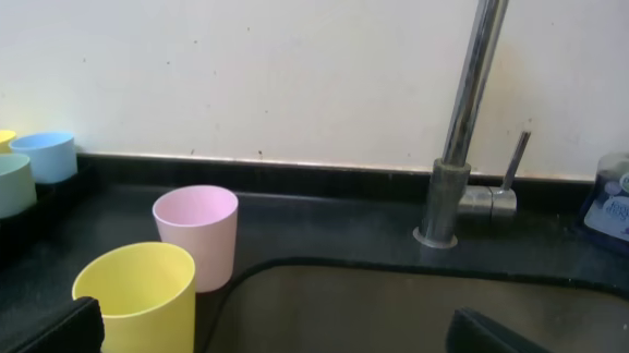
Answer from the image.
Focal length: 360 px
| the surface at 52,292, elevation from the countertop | 0 cm |
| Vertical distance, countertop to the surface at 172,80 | 15 cm |
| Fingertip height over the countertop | 17 cm |
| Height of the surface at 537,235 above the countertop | 0 cm |
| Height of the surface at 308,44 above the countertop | 20 cm |
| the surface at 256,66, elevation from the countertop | 17 cm |
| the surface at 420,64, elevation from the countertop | 18 cm |
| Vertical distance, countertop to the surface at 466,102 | 16 cm |
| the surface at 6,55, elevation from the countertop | 18 cm |
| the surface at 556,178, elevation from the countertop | 4 cm |
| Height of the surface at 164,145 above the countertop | 6 cm |
